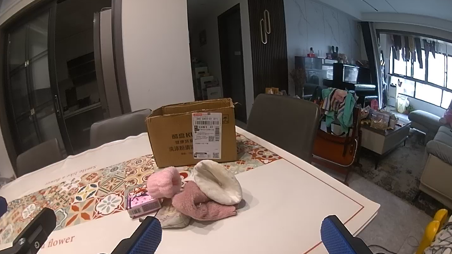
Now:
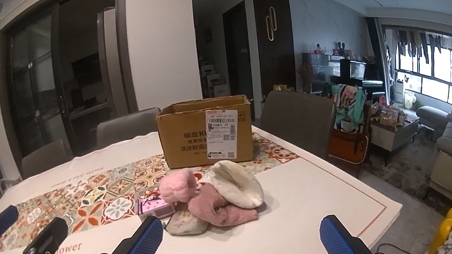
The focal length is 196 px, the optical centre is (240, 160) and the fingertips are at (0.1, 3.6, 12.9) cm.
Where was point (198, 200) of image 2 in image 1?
[181, 196]
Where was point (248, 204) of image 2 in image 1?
[227, 201]
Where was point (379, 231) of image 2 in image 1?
[355, 229]
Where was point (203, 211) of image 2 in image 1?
[184, 206]
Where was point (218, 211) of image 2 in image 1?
[198, 206]
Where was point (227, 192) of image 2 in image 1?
[208, 189]
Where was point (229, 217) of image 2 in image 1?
[209, 212]
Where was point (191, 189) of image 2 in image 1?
[176, 187]
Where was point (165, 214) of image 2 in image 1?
[152, 209]
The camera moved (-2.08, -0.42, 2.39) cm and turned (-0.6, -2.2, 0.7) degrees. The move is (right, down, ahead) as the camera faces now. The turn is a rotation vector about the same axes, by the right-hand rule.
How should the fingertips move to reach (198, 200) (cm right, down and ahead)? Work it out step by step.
In image 1: (181, 196)
Lens distortion: small
Corrected for the turn = (181, 196) rotated by (0.6, 2.2, -0.7) degrees = (190, 194)
Disparity in x = 190 - 198 = -8 px, too small to triangulate
Depth by eye: about 30.0 cm
Right of the camera: about -6.6 cm
Down from the camera: about 6.3 cm
Offset = (right, down, depth) - fingertips = (-6.6, 6.3, 30.0) - (0.1, 3.6, 12.9) = (-6.7, 2.7, 17.1) cm
Between the fingers? no
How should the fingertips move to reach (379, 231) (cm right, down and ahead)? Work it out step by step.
In image 1: (355, 229)
Lens distortion: too large to triangulate
Depth by eye: about 24.3 cm
Right of the camera: about 22.7 cm
Down from the camera: about 11.6 cm
Offset = (right, down, depth) - fingertips = (22.7, 11.6, 24.3) - (0.1, 3.6, 12.9) = (22.6, 8.0, 11.4) cm
Between the fingers? no
